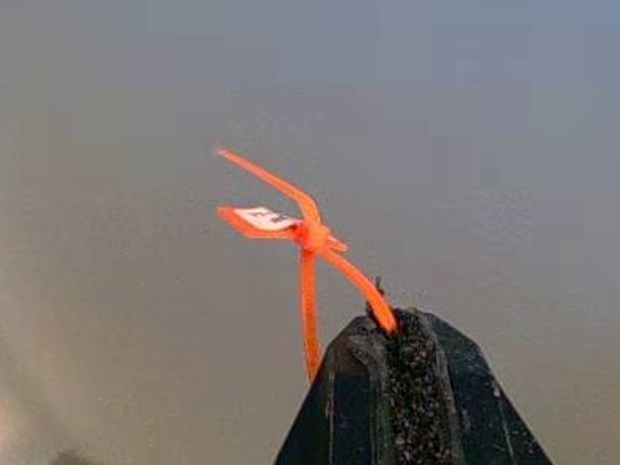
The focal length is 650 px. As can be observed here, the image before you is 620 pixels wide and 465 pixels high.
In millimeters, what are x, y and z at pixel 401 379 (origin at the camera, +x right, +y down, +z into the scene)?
(12, 20, 87)

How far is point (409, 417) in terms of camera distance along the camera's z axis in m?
0.08

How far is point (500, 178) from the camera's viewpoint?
29.4 cm

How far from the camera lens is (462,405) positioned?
80mm

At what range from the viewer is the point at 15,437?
91.0 centimetres

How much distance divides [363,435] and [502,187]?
239 mm

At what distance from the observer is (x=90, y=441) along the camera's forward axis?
913 mm

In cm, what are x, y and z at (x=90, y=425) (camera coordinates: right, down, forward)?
(-29.6, 26.2, 87.7)

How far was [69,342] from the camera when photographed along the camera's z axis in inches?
30.87

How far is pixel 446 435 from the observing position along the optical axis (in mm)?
76

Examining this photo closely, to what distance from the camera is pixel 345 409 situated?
0.08 m

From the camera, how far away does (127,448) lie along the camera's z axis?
84.9 cm

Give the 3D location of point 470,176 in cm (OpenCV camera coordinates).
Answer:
(7.5, -2.6, 30.2)
